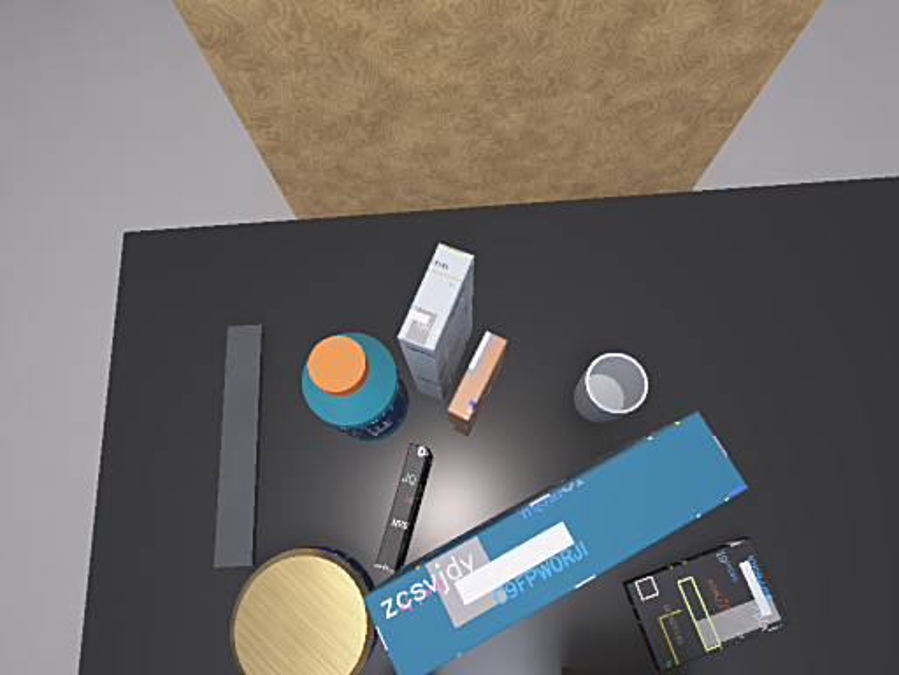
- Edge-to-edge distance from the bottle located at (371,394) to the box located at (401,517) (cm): 2.1
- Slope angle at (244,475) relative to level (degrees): 1
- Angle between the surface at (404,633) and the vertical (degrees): 90
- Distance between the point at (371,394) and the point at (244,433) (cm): 13.0
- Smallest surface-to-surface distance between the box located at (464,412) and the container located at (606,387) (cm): 5.2
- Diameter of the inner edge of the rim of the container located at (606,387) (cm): 3.4
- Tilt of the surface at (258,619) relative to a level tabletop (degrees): 0
